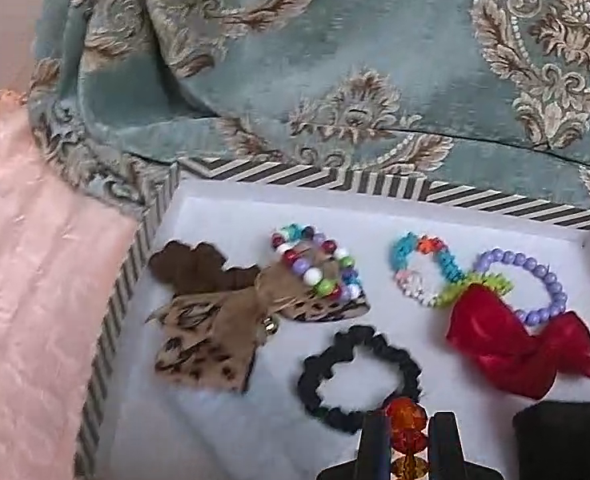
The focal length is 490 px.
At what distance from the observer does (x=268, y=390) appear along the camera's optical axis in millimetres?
224

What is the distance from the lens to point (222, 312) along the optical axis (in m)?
0.23

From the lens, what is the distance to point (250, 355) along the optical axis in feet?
0.75

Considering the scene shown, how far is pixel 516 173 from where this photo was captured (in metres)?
0.40

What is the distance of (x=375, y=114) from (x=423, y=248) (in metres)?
0.13

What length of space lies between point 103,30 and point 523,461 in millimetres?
415

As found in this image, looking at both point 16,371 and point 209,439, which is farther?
point 16,371

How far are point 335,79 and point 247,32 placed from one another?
0.281ft

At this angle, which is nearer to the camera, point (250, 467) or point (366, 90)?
point (250, 467)

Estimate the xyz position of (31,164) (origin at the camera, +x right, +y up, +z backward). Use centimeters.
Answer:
(-23.7, 7.3, -39.2)

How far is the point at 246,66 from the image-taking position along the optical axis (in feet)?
1.31

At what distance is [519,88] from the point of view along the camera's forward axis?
1.248ft

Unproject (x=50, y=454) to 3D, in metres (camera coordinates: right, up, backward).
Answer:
(-0.138, -0.105, -0.224)

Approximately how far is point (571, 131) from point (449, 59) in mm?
133

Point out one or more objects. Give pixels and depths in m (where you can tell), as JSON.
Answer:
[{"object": "leopard bow", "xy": [220, 324], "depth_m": 0.225}, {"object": "black scrunchie", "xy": [359, 377], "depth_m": 0.265}, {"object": "amber bead bracelet", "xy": [404, 469]}, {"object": "striped tray", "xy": [107, 348], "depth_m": 0.243}, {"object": "red bow", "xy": [523, 344], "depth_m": 0.257}]

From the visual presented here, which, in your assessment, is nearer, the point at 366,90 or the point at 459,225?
the point at 459,225

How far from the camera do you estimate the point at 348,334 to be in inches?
10.82

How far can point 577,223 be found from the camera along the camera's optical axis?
13.41 inches
